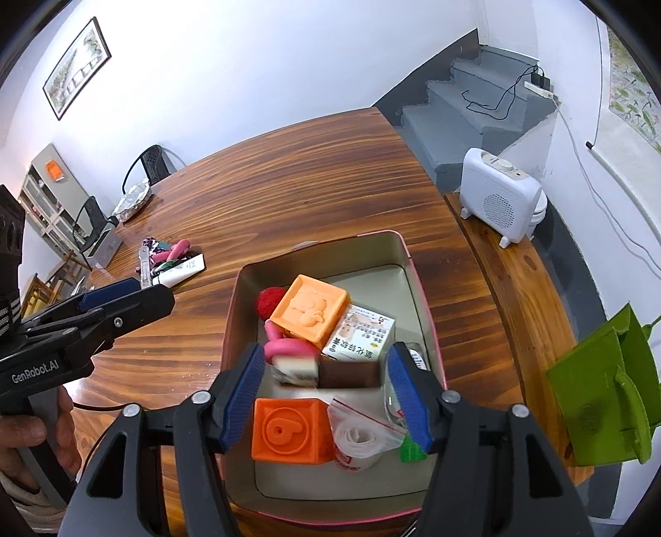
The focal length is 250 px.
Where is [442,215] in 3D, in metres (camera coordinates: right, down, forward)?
(0.163, -0.093, 0.318)

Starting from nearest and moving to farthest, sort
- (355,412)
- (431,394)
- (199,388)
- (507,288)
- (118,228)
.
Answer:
1. (431,394)
2. (355,412)
3. (199,388)
4. (507,288)
5. (118,228)

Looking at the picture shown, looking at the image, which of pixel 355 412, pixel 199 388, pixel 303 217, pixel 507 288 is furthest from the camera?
pixel 507 288

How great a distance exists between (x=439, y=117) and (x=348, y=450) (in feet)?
5.90

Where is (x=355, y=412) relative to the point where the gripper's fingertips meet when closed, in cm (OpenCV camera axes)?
(2.1, 5.7, 3.6)

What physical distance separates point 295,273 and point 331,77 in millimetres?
1796

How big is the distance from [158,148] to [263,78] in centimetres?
114.8

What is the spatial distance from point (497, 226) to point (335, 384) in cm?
66.8

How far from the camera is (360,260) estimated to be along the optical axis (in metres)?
0.28

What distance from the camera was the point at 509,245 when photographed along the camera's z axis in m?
0.60

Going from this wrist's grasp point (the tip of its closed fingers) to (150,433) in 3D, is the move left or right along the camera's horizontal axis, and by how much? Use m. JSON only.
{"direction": "left", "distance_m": 0.057}

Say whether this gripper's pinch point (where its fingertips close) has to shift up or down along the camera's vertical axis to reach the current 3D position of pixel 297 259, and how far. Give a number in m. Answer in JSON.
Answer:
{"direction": "up", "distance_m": 0.061}

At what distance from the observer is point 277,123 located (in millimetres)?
1681

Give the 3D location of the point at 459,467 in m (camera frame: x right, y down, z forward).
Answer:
(0.033, 0.045, 0.043)

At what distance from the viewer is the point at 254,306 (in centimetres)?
28.0

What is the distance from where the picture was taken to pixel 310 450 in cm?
15.2

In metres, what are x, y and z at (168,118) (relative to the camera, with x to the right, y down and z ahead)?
(-1.345, -1.409, 1.535)

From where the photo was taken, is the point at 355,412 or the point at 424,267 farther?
the point at 424,267

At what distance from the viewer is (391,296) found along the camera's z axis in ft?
0.87

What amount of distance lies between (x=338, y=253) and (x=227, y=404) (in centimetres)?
21.7

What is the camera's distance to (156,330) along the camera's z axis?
334 millimetres

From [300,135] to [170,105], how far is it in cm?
183.4

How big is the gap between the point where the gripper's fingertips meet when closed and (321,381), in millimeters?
93

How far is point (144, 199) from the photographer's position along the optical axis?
673mm

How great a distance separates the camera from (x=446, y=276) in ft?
0.87

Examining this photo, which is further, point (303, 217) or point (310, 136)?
point (310, 136)

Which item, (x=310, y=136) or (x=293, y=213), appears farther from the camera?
(x=310, y=136)
